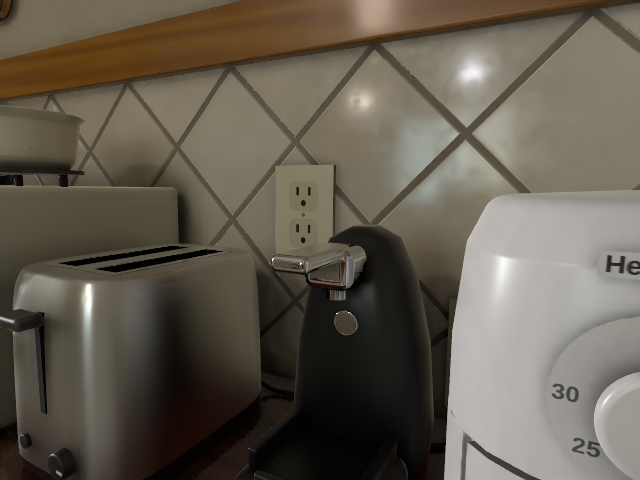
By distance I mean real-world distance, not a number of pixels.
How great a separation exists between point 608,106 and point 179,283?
42.1 cm

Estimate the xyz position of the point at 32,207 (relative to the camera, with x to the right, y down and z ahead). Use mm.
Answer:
(-305, -34, 448)

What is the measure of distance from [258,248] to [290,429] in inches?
10.95

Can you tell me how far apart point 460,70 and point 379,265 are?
0.794 ft

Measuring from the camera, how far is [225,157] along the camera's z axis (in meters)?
0.596

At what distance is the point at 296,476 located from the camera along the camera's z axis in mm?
309

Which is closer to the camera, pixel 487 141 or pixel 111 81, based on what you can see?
pixel 487 141

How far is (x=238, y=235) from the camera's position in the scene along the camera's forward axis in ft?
1.967

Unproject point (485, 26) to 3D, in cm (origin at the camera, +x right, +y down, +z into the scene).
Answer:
(16.6, -21.4, 42.3)

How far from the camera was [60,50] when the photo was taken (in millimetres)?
720

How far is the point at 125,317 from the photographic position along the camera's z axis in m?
0.340

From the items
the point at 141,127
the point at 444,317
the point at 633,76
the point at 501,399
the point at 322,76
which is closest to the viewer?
the point at 501,399

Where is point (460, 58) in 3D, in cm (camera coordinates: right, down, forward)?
(14.6, -18.8, 43.7)

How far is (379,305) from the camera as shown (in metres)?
0.336

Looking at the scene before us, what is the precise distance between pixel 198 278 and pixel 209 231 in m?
0.231

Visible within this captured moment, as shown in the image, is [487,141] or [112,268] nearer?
[112,268]

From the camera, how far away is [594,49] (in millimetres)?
383

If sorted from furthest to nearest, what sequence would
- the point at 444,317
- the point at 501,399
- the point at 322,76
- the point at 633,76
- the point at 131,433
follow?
the point at 322,76 → the point at 444,317 → the point at 633,76 → the point at 131,433 → the point at 501,399

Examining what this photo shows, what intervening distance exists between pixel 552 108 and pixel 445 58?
11.9cm

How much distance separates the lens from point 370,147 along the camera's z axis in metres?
0.493

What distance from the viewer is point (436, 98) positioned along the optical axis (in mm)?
453

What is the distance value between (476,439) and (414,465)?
0.164 meters

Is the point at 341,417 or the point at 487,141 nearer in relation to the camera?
the point at 341,417
